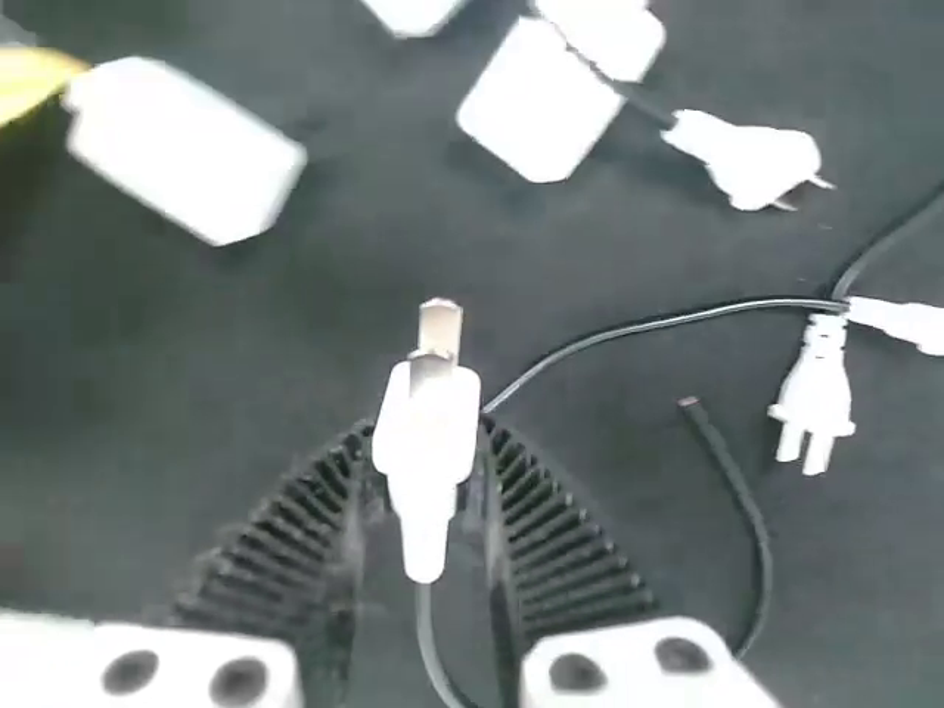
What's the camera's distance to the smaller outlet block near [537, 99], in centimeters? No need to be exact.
18 centimeters.

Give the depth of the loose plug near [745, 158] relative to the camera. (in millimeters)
It's roughly 191 millimeters from the lens.

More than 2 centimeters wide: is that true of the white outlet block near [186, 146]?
yes

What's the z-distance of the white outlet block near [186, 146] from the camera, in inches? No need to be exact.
Around 7 inches.

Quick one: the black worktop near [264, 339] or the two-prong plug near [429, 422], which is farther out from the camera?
I think the black worktop.

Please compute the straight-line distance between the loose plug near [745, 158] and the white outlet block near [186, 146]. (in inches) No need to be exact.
It's about 6 inches.

